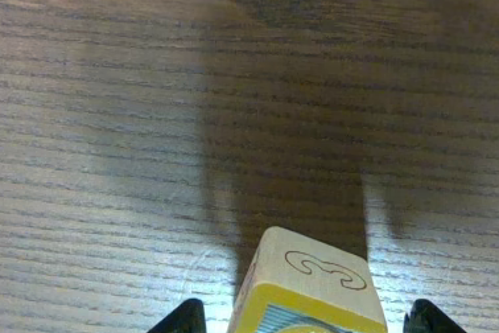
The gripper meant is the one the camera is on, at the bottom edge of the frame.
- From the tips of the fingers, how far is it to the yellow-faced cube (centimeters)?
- Around 1.0cm
